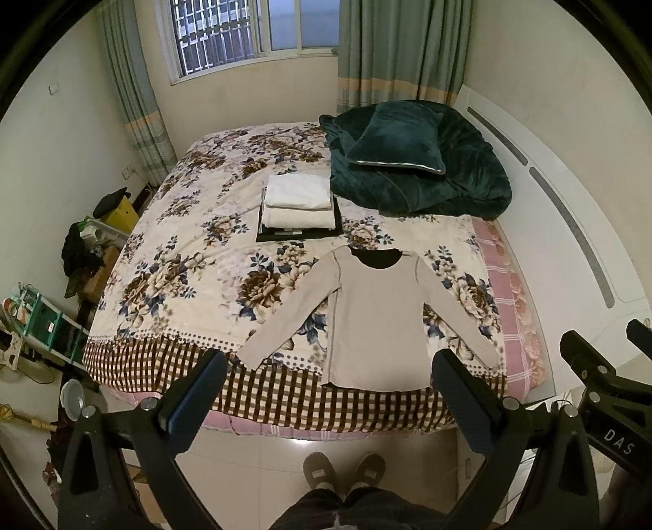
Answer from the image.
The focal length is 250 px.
the green quilt depth from viewpoint (millimeters): 844
the bed @ (183,244) observed depth (millimeters): 882
